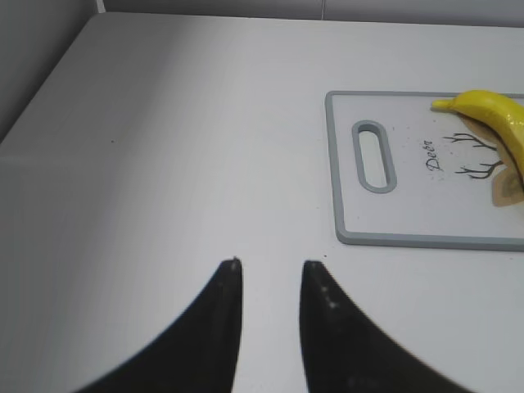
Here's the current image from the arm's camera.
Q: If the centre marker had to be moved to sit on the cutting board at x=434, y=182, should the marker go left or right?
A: right
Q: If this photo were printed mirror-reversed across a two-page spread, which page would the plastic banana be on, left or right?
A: left
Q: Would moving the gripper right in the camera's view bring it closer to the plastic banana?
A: yes
